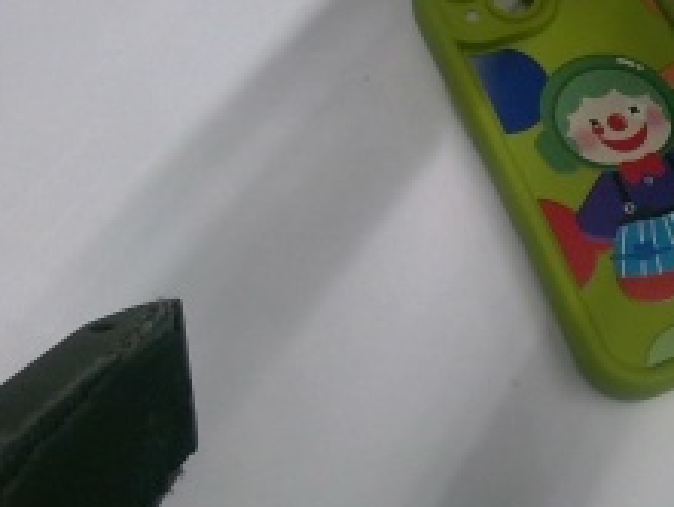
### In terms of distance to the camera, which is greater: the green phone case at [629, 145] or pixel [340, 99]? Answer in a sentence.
Of the green phone case at [629, 145] and pixel [340, 99], the camera is farther from pixel [340, 99].

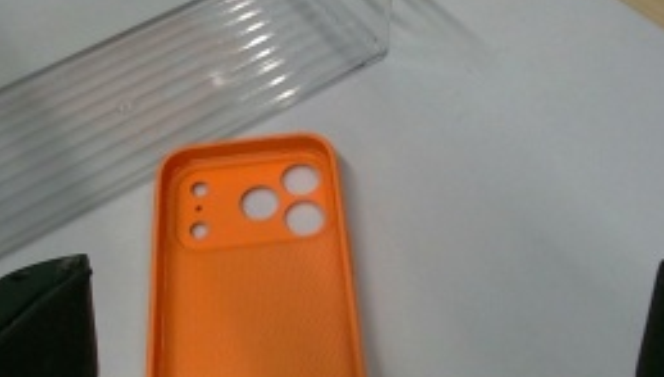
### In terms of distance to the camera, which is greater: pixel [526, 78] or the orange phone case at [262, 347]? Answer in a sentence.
Of pixel [526, 78] and the orange phone case at [262, 347], the camera is farther from pixel [526, 78].

